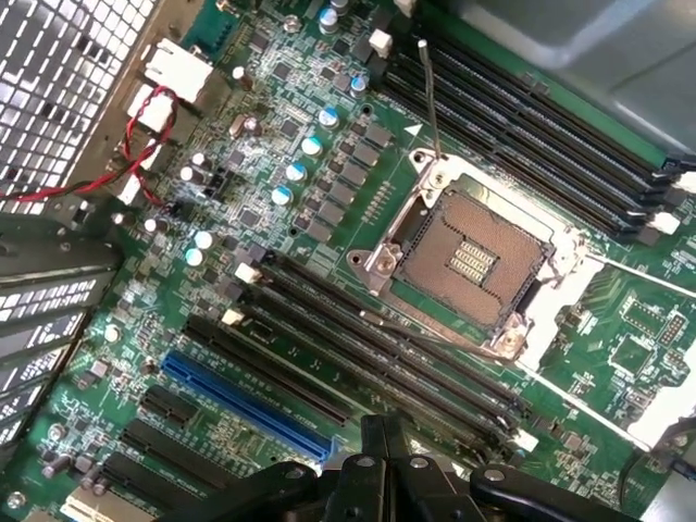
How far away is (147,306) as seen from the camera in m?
0.209

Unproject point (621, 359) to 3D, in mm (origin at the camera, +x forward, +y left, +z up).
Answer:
(208, -135, -46)

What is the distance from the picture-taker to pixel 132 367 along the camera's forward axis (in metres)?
0.211

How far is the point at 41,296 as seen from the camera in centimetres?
16.1

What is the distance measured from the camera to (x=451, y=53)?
0.195 metres

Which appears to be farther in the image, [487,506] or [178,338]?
[178,338]

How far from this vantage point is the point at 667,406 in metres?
0.159

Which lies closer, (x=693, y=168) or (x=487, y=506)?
(x=487, y=506)

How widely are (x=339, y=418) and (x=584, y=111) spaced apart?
7.26 inches

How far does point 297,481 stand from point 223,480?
0.444 feet

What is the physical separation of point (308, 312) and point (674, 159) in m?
0.183

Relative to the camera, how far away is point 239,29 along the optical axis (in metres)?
0.198

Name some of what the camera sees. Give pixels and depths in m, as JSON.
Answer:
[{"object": "motherboard", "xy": [327, 228], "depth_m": 0.200}, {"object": "CPU socket", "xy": [472, 256], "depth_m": 0.205}]

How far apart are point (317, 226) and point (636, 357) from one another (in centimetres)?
16.9

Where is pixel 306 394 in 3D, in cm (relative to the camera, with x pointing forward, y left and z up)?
(20.1, 1.9, -6.0)

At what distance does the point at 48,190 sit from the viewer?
16.2 cm

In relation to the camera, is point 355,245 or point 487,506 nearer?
point 487,506

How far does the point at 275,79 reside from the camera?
0.656 ft
